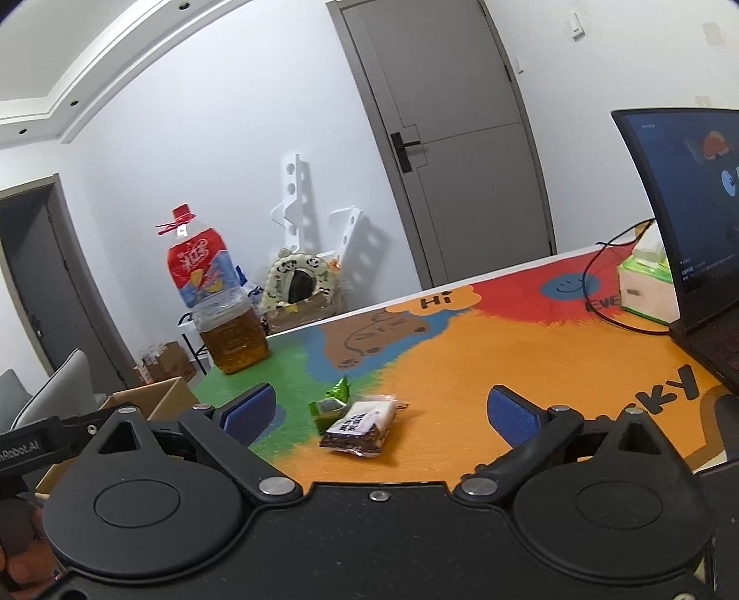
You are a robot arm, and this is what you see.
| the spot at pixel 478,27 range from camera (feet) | 5 |
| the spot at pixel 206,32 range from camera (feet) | 5 |
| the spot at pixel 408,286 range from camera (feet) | 7 |
